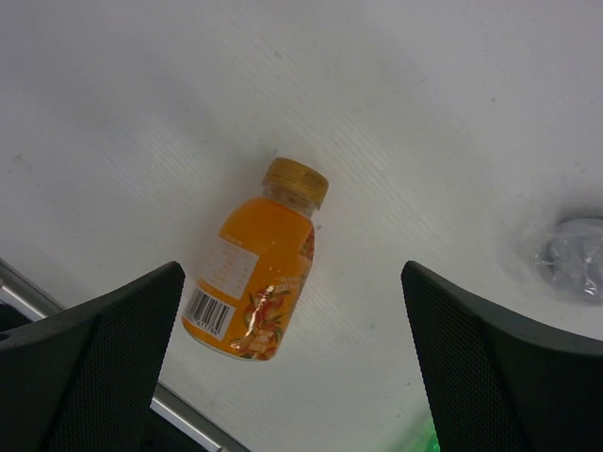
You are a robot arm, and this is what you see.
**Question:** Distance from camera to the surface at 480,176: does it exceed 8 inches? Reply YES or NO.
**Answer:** YES.

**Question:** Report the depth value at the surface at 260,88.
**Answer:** 9.5 inches.

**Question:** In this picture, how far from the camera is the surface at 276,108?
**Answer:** 9.7 inches.

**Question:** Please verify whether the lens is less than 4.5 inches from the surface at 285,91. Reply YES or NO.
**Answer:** NO.

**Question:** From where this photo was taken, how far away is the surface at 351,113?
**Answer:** 9.9 inches.

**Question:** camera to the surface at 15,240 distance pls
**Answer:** 9.7 inches.

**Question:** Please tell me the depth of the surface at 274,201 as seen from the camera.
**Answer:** 8.8 inches.

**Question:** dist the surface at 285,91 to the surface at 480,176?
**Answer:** 6.1 inches.

